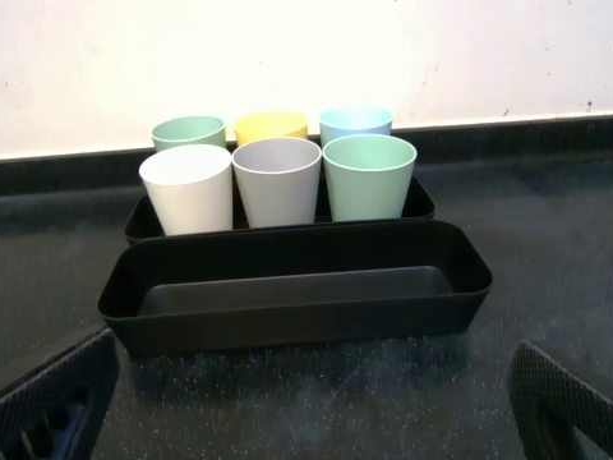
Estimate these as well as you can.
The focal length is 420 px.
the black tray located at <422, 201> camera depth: 37.3 centimeters
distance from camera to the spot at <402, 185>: 32.8 centimeters
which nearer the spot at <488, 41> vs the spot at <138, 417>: the spot at <138, 417>
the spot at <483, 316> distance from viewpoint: 30.1 centimeters
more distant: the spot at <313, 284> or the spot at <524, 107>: the spot at <524, 107>
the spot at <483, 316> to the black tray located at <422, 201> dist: 11.6 centimeters
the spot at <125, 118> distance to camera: 44.9 centimeters
